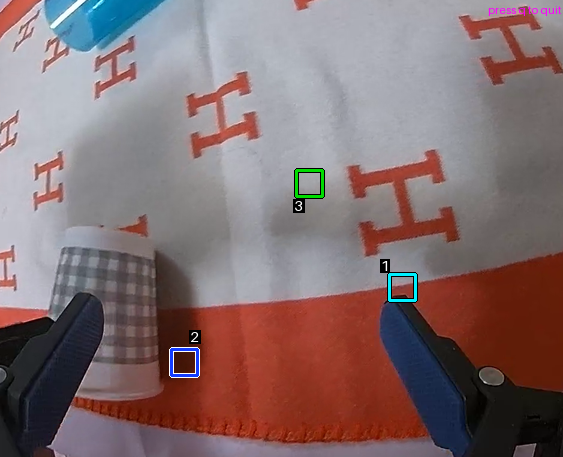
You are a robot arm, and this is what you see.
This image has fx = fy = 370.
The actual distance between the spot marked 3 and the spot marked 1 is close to 0.07 m.
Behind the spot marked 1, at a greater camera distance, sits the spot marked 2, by 0.04 m.
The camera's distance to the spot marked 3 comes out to 0.19 m.
